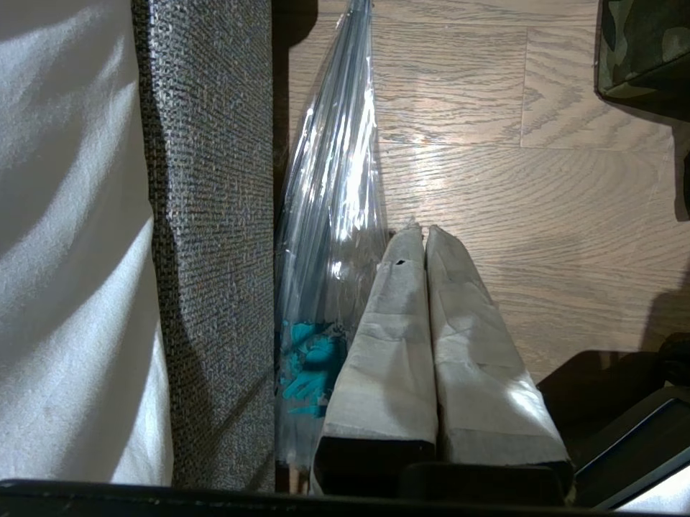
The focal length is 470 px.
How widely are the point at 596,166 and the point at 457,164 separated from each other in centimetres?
15.9

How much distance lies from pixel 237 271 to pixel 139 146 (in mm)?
127

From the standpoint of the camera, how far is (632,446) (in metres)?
0.342

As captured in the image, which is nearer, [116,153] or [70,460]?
[70,460]

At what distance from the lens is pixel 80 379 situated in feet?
0.568

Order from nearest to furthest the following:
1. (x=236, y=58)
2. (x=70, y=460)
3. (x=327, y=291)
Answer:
1. (x=70, y=460)
2. (x=236, y=58)
3. (x=327, y=291)

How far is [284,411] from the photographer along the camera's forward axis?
0.495 meters

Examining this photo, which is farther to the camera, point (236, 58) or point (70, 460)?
point (236, 58)

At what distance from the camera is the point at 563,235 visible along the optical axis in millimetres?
528

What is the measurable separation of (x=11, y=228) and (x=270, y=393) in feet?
1.073

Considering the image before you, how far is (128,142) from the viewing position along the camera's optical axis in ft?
0.691

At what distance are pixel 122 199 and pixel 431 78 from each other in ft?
1.353

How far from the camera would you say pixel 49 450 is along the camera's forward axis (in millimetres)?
157

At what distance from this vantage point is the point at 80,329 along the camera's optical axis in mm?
177

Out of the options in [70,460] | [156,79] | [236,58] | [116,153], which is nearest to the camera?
[70,460]

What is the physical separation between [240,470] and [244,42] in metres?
0.318

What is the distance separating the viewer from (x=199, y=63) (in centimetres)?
26.2

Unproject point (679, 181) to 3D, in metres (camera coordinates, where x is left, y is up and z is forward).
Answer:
(-0.384, 0.089, 0.506)

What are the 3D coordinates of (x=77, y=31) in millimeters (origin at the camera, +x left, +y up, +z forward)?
(95, 81, 173)

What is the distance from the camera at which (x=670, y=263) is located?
1.698 feet

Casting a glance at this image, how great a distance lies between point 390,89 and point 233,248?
305mm

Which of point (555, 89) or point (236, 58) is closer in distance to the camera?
point (236, 58)

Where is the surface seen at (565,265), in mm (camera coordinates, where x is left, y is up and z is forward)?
(-260, -8, 531)
